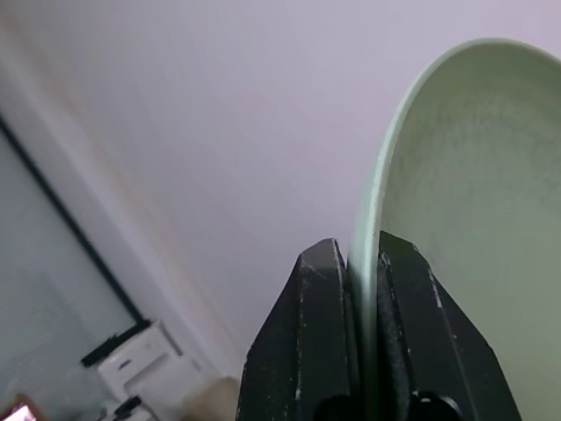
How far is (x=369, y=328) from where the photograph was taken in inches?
2.85

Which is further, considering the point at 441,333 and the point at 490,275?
the point at 490,275

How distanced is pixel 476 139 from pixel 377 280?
87 mm

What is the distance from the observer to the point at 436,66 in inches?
4.83

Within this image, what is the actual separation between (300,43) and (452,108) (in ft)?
2.445

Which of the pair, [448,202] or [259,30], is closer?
[448,202]

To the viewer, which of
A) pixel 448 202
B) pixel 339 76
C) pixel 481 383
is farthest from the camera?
pixel 339 76

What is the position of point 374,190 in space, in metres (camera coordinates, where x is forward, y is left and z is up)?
(0.086, -0.017, 0.004)

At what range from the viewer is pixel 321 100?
852mm

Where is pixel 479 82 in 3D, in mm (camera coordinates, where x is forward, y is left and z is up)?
(140, -60, 39)

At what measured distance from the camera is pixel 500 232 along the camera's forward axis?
0.493 feet

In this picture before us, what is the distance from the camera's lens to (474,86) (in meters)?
0.138

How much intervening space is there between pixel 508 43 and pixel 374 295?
110 mm

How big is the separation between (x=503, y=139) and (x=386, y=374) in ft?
0.380

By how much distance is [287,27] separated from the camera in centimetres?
83.4

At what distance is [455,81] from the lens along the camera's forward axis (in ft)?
0.433

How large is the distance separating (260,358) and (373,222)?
0.103 feet

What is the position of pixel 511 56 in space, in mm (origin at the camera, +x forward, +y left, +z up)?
(146, -74, 49)

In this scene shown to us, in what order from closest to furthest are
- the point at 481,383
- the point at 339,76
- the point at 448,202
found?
the point at 481,383, the point at 448,202, the point at 339,76

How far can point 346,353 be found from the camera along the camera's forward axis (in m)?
0.063

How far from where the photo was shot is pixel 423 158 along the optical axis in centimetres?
12.6

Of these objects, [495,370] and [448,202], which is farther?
[448,202]
